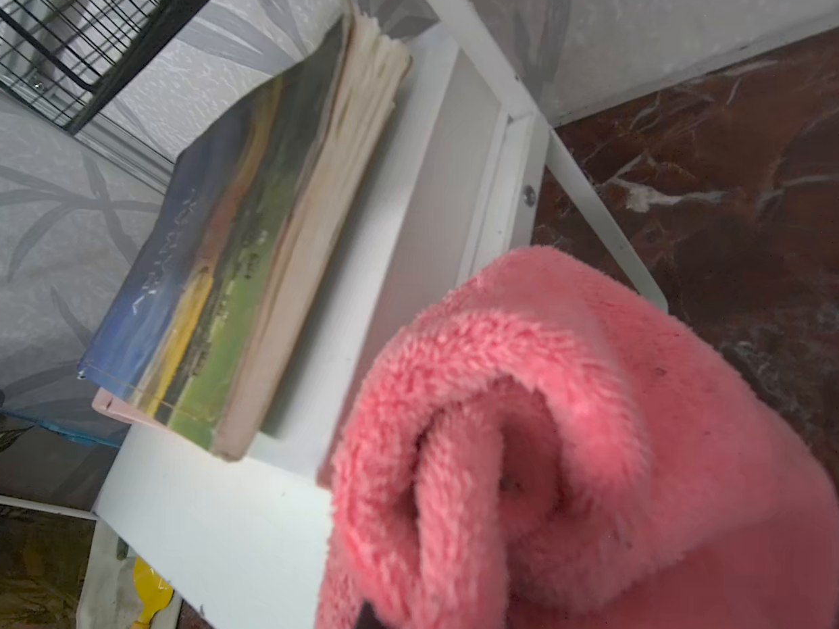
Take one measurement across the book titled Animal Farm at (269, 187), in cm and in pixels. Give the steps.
Physical size ≈ 15.0 cm
Opposite edges: (156, 423), (355, 11)
Size in the image = √((355 − 156)² + (423 − 11)²) = 458 px
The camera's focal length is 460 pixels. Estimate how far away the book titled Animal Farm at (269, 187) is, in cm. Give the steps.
Distance from the camera = focal length × physical size / size in the image = 460 × 15.0 / 458 = 15.1 cm
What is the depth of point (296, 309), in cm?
13.9
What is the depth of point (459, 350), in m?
0.077
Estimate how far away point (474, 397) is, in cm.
7.7
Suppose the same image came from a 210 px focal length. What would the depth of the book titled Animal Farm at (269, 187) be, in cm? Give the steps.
Distance from the camera = focal length × physical size / size in the image = 210 × 15.0 / 458 = 6.9 cm
